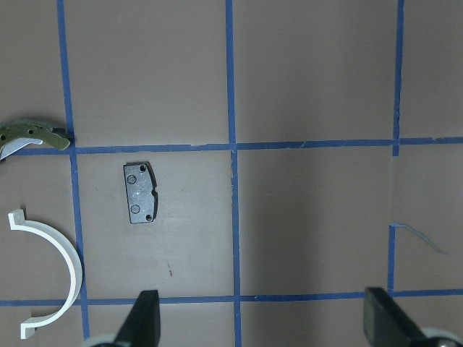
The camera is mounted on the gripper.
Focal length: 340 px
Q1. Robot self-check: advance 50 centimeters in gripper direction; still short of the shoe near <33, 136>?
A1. no

